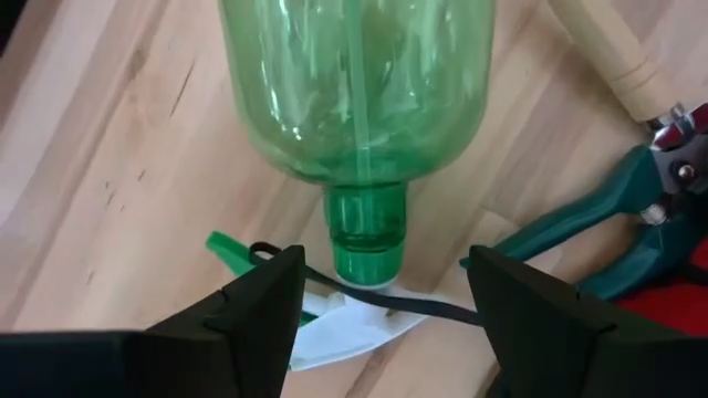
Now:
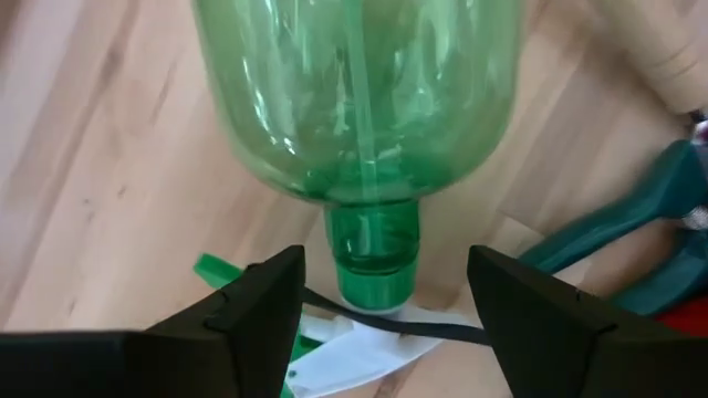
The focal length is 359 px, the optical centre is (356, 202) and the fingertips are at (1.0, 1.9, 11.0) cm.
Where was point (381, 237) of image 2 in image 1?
[373, 217]
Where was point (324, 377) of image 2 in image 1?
[318, 348]
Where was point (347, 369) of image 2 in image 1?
[340, 342]
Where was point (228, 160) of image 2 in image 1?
[240, 148]
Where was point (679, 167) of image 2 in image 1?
[637, 169]
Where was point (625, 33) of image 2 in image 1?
[591, 49]
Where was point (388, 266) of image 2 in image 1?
[379, 245]
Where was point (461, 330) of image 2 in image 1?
[445, 307]
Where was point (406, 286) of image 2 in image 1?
[394, 264]
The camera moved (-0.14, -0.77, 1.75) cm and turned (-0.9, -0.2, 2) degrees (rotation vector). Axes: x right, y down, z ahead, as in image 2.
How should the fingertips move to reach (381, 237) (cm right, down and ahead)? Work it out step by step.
Same point in image 1: (373, 217)
Lens distortion: small
With the camera's turn undone = (373, 217) rotated by (0.9, 0.2, -2) degrees = (375, 211)
Shift in y = 211 − 237 = -26 px
Pixels from centre = 211 − 202 = 9 px
Depth = (focal length × move down − pixels from centre × move ahead) ÷ shift = (359 × (-0.77) − 9 × 1.75) ÷ (-26) = (-276.43 − 15.75) ÷ (-26) = -292.18 ÷ (-26) = 11.2 cm
Right of the camera = (x − centre x) × depth ÷ focal length = (381 − 356) × 11.2 ÷ 359 = 0.8 cm
Down from the camera = (y − centre y) × depth ÷ focal length = (237 − 202) × 11.2 ÷ 359 = 1.1 cm
Offset = (right, down, depth) − fingertips = (0.8, 1.1, 11.2) − (1.0, 1.9, 11.0) = (-0.2, -0.8, 0.2) cm
Between the fingers? maybe
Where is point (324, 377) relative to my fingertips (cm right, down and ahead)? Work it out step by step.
Same point in image 1: (318, 348)
Lens distortion: small
With the camera's turn undone = (318, 348) rotated by (0.9, 0.2, -2) degrees = (324, 343)
Shift in y = 343 − 377 = -34 px
Pixels from centre = 343 − 202 = 141 px
Depth = (focal length × move down − pixels from centre × move ahead) ÷ shift = (359 × (-0.77) − 141 × 1.75) ÷ (-34) = (-276.43 − 246.75) ÷ (-34) = -523.18 ÷ (-34) = 15.4 cm
Right of the camera = (x − centre x) × depth ÷ focal length = (324 − 356) × 15.4 ÷ 359 = -1.4 cm
Down from the camera = (y − centre y) × depth ÷ focal length = (377 − 202) × 15.4 ÷ 359 = 7.5 cm
Offset = (right, down, depth) − fingertips = (-1.4, 7.5, 15.4) − (1.0, 1.9, 11.0) = (-2.4, 5.6, 4.4) cm
Between the fingers? no
